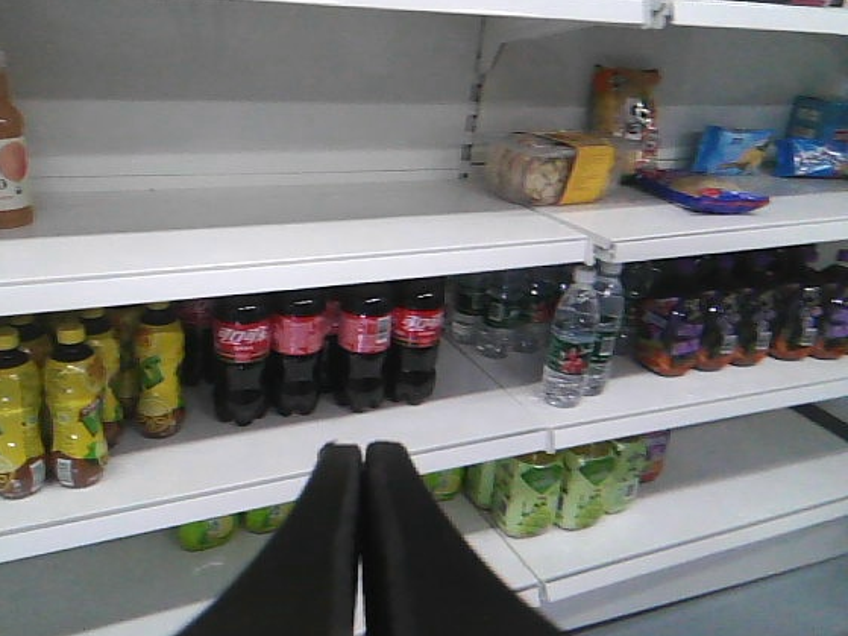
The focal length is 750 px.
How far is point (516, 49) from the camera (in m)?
1.21
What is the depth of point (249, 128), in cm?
110.1
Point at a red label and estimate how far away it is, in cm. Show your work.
Location: (238, 342)
Endpoints: (214, 341), (269, 341)
Apparent size = 269 - 214 = 55 px
Real size ≈ 7.2 cm
Distance from the camera = focal length · real size / apparent size = 750 · 7.2 / 55 = 98.2 cm
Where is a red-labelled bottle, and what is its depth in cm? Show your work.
Location: (417, 314)
Endpoints: (392, 338), (439, 342)
Apparent size = √((439 - 392)² + (342 - 338)²) = 47 px
Real size ≈ 7.0 cm
Distance from the camera = focal length · real size / apparent size = 750 · 7.0 / 47 = 111.7 cm
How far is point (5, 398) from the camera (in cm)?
83.4
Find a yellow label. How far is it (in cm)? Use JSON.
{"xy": [9, 393], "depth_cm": 83.4}
